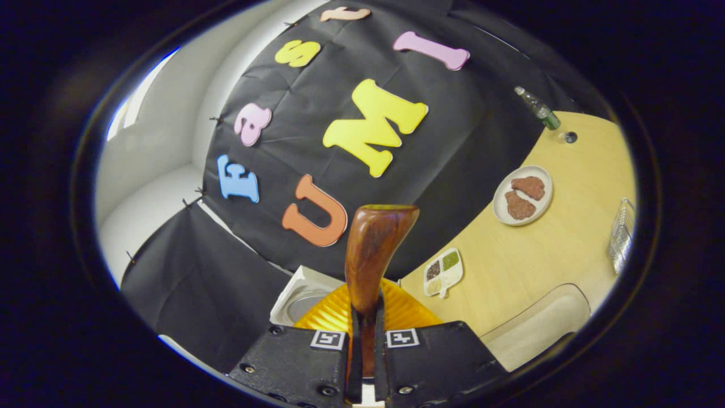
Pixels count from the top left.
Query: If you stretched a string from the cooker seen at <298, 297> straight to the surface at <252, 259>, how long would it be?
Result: 74.1 cm
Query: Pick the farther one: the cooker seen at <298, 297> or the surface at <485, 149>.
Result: the surface at <485, 149>
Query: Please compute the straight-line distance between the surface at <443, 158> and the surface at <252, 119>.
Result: 86.1 cm
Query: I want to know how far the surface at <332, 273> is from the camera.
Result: 86.5 cm
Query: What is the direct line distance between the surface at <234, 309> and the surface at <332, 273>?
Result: 58.4 cm
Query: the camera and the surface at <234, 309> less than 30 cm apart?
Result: no
